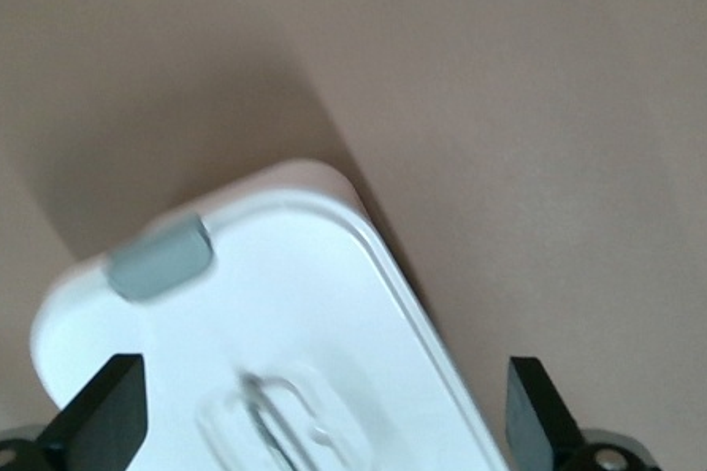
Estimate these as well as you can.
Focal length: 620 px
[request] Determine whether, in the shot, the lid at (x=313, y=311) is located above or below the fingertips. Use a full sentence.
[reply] In the shot, the lid at (x=313, y=311) is above the fingertips.
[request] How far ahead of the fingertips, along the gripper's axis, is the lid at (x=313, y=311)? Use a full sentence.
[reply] Depth-wise, along the approach, the lid at (x=313, y=311) lies in front of the fingers by 20.3 cm.
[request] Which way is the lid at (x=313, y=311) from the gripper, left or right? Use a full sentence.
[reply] With respect to the fingers, the lid at (x=313, y=311) is located on the left.
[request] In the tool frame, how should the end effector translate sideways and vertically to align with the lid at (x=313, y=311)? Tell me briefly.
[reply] Shift 2.1 cm left and 4.9 cm down.
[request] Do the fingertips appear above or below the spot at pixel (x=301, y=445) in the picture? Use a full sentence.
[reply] In the picture, the fingertips are above the spot at pixel (x=301, y=445).
